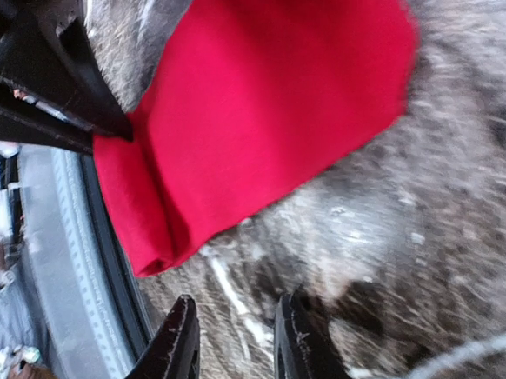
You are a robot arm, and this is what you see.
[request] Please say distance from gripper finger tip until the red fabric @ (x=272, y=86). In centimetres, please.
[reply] About 6.5 cm from the red fabric.
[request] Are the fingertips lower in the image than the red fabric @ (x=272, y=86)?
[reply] Yes.
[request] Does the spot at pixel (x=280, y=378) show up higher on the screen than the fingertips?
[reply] No.
